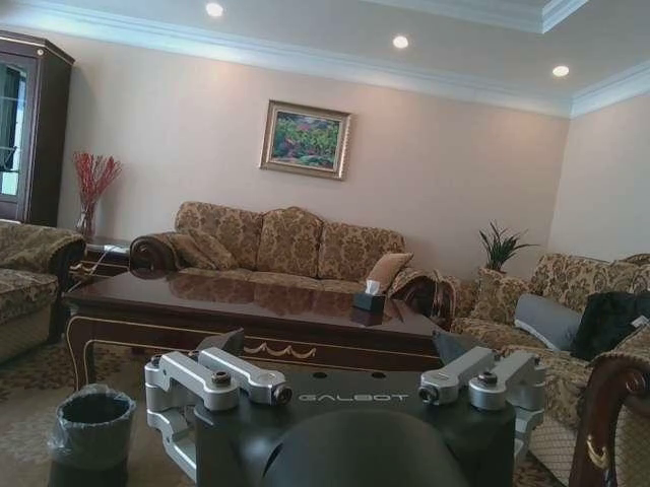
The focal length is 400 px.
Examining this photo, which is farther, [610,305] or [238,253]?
[238,253]

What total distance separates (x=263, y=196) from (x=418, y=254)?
160.9cm

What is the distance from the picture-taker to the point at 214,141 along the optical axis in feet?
12.191

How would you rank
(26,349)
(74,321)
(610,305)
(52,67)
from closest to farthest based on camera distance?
(74,321) → (610,305) → (26,349) → (52,67)

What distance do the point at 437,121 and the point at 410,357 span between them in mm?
2785

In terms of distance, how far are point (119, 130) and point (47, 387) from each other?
2562 millimetres

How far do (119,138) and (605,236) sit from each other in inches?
172.33

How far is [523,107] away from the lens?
3.924m

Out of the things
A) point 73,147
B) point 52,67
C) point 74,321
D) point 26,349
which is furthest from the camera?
point 73,147

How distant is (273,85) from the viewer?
371.9 cm

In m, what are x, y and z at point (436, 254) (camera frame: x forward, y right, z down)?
(3.933, 1.146, 0.083)

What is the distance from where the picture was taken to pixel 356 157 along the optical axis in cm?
382.1

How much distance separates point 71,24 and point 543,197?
4.759 meters

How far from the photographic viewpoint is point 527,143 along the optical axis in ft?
12.951

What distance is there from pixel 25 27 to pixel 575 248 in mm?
5340

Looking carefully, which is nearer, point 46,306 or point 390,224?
point 46,306

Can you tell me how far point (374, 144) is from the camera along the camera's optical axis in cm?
382.4

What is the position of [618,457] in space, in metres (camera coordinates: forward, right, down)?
(1.354, 1.022, 0.727)

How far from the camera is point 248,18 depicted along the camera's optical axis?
3.378 metres

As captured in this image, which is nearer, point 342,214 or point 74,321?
point 74,321

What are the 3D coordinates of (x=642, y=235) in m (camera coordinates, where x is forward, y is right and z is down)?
(2.993, 2.448, -0.074)

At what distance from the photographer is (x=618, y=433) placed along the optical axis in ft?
4.473

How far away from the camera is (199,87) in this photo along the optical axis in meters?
3.669
